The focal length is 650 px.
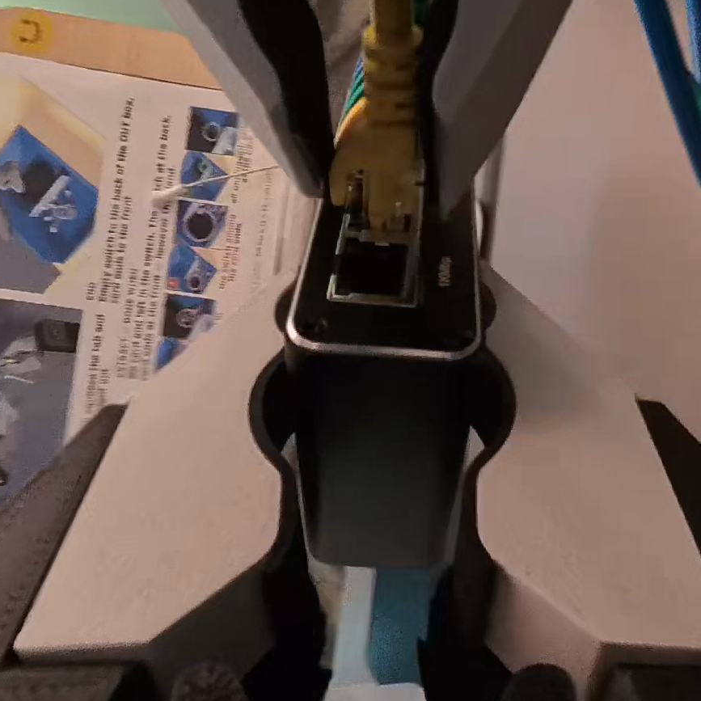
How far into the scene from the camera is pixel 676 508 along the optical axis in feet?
0.247

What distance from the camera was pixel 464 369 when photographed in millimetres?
92

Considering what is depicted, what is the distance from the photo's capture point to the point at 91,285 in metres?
0.404

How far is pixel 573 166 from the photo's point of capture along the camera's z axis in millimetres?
367

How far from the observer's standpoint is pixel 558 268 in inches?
14.69
